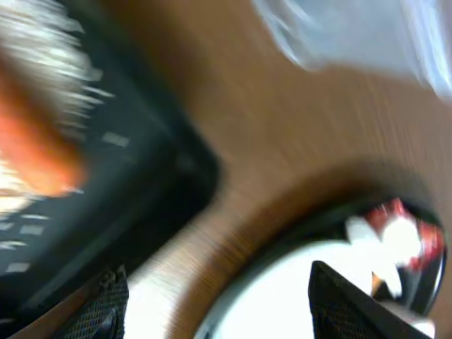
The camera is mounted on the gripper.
Q1. By how much, and which way, is the black tray at (149, 188) off to the side of the gripper?
A1. 1.8 inches to the left

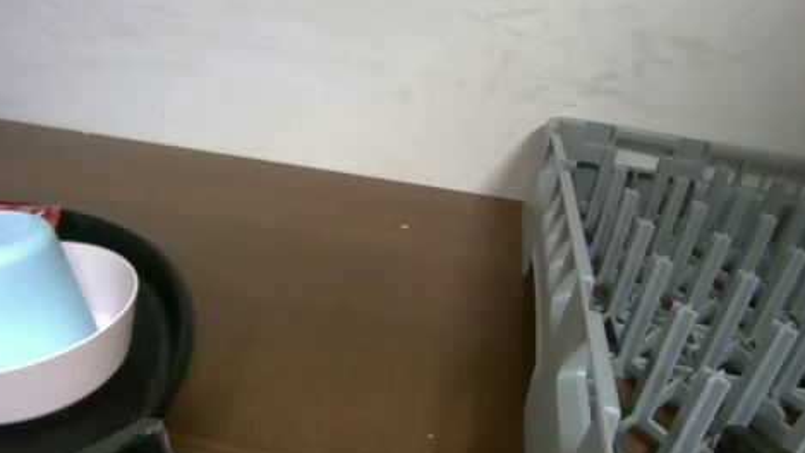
Q2. By how much, and which way, is the blue cup off to the side of the gripper?
A2. 8.1 inches to the left

